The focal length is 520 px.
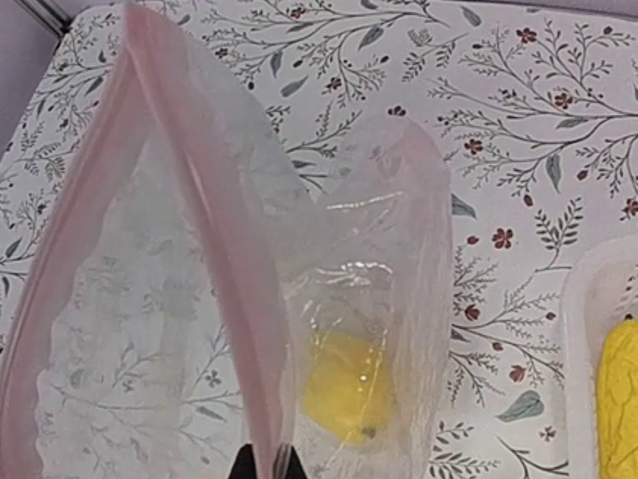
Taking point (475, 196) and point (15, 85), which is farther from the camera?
point (15, 85)

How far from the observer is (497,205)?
0.38 meters

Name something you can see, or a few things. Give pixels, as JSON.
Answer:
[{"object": "pink zipper", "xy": [244, 340]}]

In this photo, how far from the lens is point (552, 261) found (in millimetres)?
358

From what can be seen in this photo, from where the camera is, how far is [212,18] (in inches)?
21.52

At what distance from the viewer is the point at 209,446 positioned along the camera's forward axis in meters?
0.38

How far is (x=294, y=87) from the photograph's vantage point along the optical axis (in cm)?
47.7

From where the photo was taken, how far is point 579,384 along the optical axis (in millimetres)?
237

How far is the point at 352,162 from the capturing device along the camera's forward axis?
43.2 cm

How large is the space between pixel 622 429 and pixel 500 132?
246 mm

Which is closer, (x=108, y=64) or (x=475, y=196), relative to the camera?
(x=475, y=196)

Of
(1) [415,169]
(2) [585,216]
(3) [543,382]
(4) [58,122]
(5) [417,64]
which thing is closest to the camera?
(3) [543,382]

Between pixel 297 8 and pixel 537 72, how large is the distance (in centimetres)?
25.7

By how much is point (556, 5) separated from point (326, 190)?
0.29 meters

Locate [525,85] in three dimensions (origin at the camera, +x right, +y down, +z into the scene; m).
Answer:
(0.179, -0.127, 0.407)

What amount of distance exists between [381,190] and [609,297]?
0.656 ft

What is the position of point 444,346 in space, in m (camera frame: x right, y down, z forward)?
(0.091, 0.077, 0.361)

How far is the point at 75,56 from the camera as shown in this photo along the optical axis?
2.006ft
